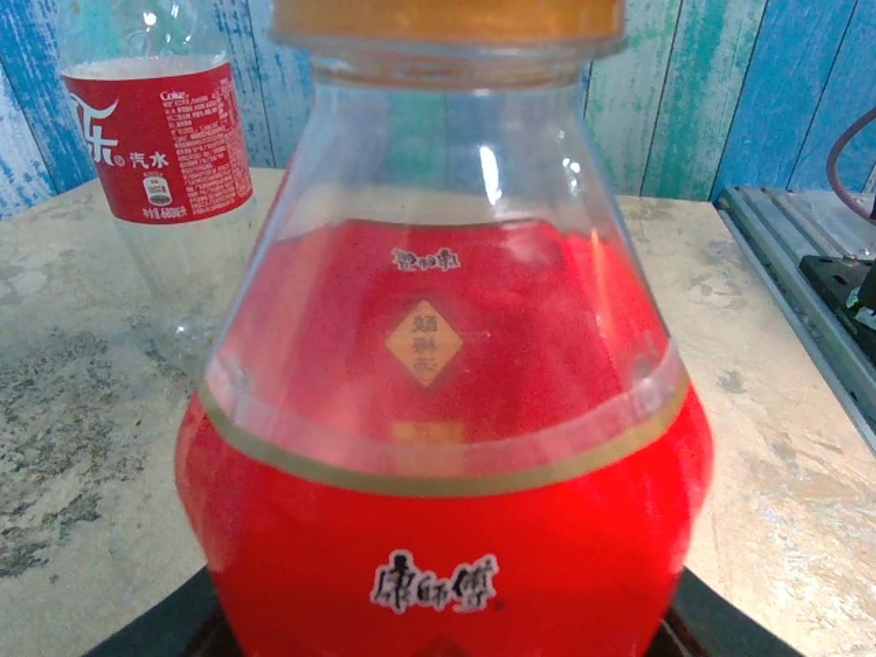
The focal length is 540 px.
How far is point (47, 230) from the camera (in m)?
0.50
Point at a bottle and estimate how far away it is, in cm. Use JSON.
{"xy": [144, 62], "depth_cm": 21.8}
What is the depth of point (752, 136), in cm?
59.9
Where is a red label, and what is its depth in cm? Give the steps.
Position in the image: (162, 136)
Opposite edges: (90, 155), (240, 129)
Apparent size = √((240 - 90)² + (155 - 129)²) = 152 px
Real size ≈ 6.7 cm
Distance = focal length × real size / apparent size = 540 × 6.7 / 152 = 23.8 cm
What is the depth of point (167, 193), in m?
0.24
